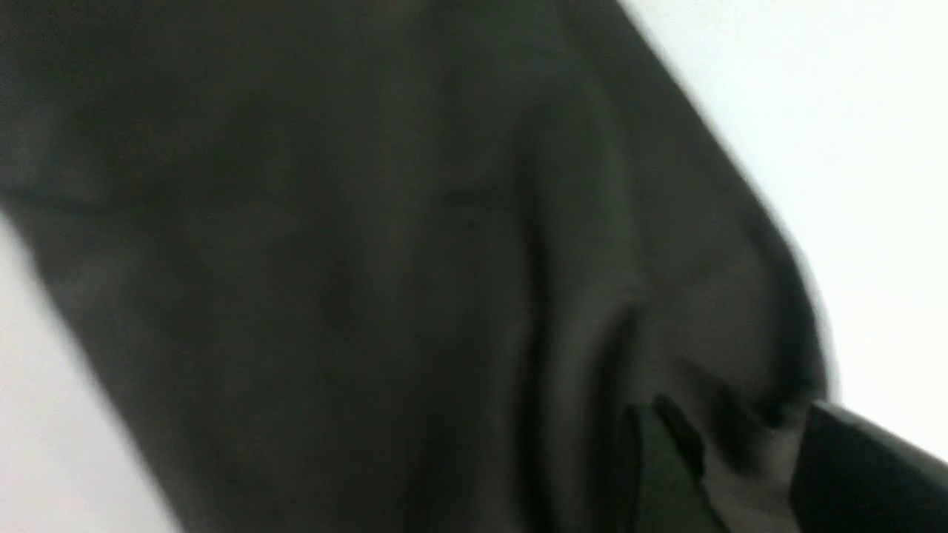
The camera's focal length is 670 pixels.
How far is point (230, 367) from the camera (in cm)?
24.7
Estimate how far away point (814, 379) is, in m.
0.263
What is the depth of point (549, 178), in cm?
26.3
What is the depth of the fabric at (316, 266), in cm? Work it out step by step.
Real size ≈ 28.9 cm
Edges: (36, 266), (795, 266)
Size in the image = 795 - 36 = 759 px
Distance from the camera = focal length · real size / size in the image = 670 · 28.9 / 759 = 25.5 cm
